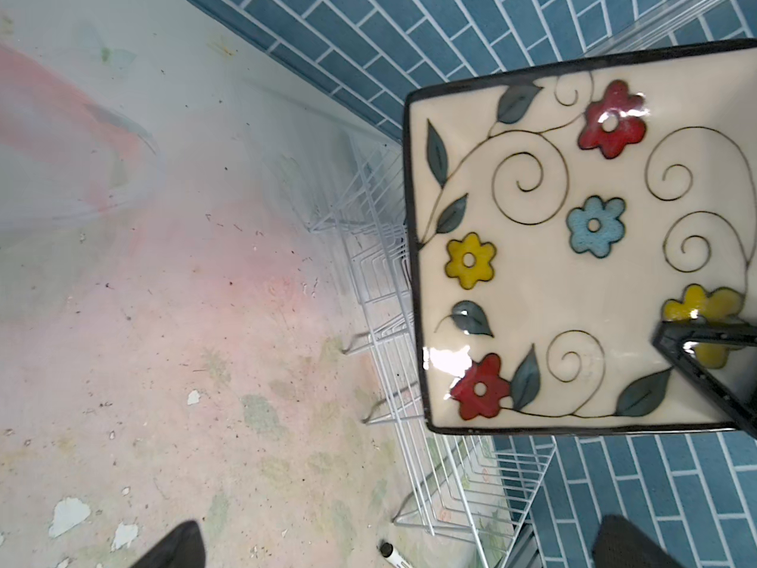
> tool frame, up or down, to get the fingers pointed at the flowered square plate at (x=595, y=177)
up
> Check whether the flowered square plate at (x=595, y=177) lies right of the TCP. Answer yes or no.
yes
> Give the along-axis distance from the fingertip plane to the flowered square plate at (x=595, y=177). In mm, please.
approx. 172 mm
